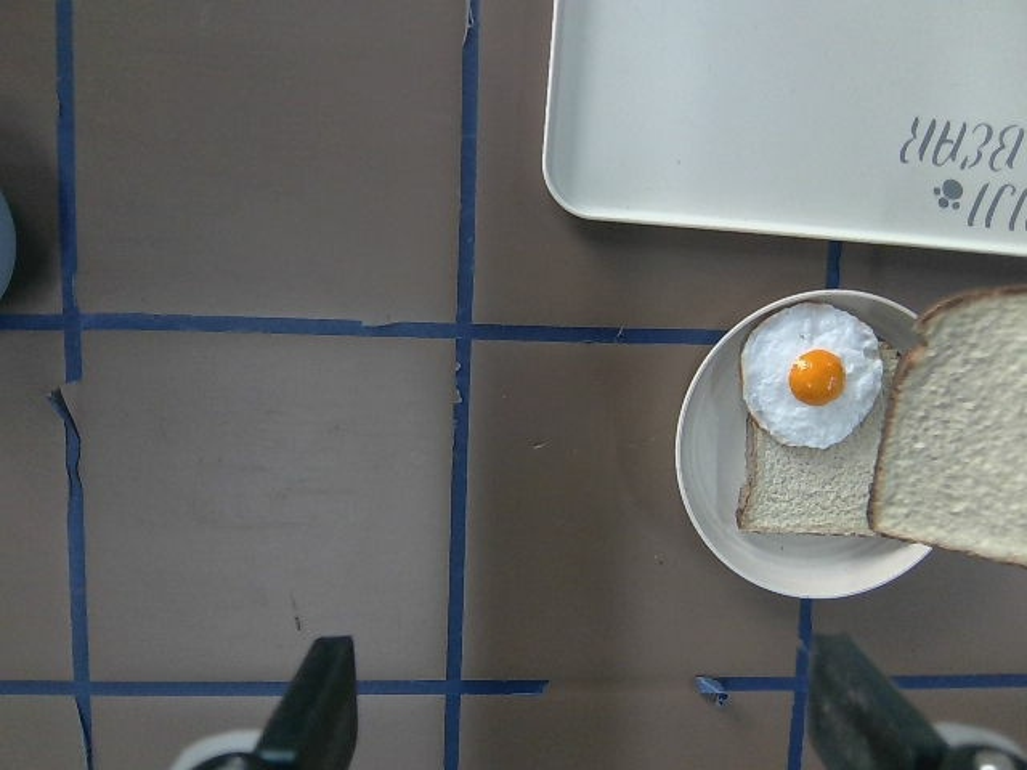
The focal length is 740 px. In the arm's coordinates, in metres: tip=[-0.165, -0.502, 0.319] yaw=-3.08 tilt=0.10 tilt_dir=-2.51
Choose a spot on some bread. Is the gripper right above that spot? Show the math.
Bread: at (950, 474)
Going straight down, the gripper lands at: (501, 446)
Offset right in the picture ≈ 0.198 m
Offset up in the picture ≈ 0.003 m
Picture right, in the arm's axes = (cos(yaw), sin(yaw)) = (cos(-3.08), sin(-3.08)) = (-0.998, -0.062)
Picture up, in the arm's axes = (-sin(yaw), cos(yaw)) = (0.062, -0.998)
Move = offset right * picture right + offset up * picture up = 0.198 * (-0.998, -0.062) + 0.003 * (0.062, -0.998) = (-0.197, -0.015) m
Target = tip + move = (-0.165, -0.502) + (-0.197, -0.015) = (-0.362, -0.517) m
Length of the move = sqrt((-0.197)^2 + (-0.015)^2) = 0.198 m
Lined up (within 0.02 m)? 0.198 >= 0.02, so no
